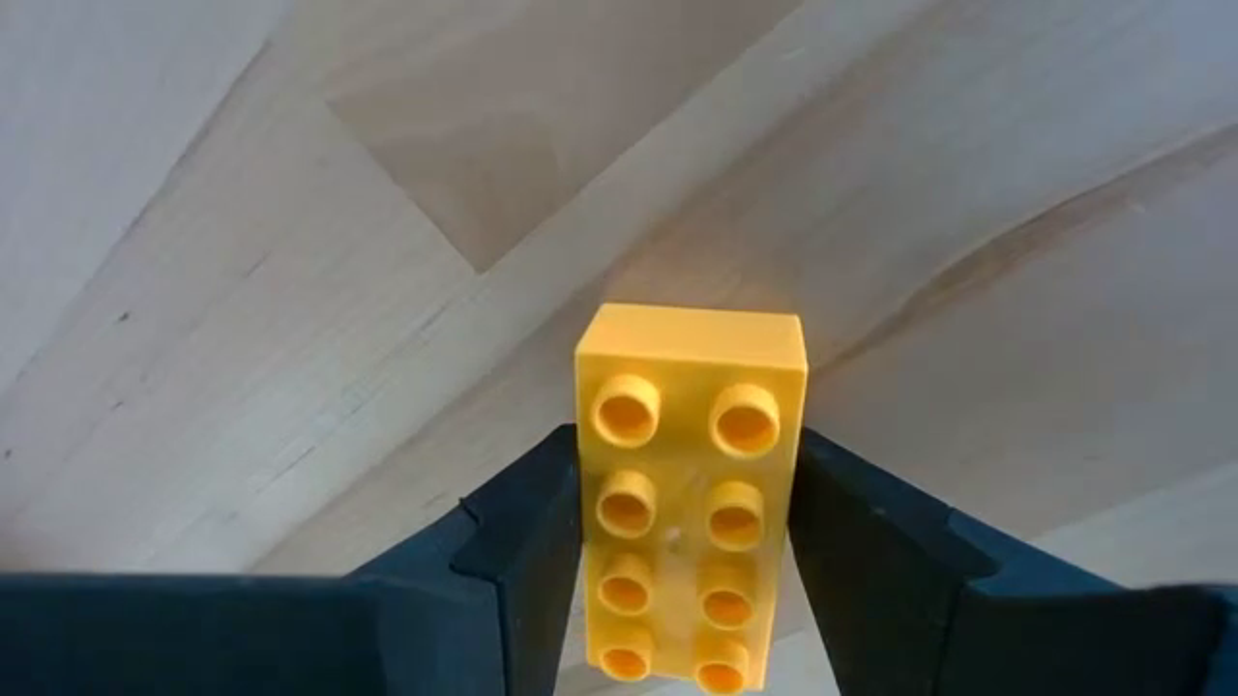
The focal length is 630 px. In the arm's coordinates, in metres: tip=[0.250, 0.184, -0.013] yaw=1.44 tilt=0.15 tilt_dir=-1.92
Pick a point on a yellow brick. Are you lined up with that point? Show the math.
Yellow brick: at (691, 507)
Spot straight below the gripper: (682, 463)
Gap right in the image ~ 0.003 m
Gap up in the image ~ 0.002 m
Image right, in the arm's axes = (cos(yaw), sin(yaw)) = (cos(1.44), sin(1.44)) = (0.130, 0.991)
Image up, in the arm's axes = (-sin(yaw), cos(yaw)) = (-0.991, 0.130)
Move = gap right * image right + gap up * image up = 0.003 * (0.130, 0.991) + 0.002 * (-0.991, 0.130) = (-0.002, 0.003) m
Target = tip + move = (0.250, 0.184) + (-0.002, 0.003) = (0.248, 0.187) m
Distance to move = sqrt((-0.002)**2 + 0.003**2) = 0.004 m
Lined up (within 0.02 m)? 0.004 < 0.02, so yes
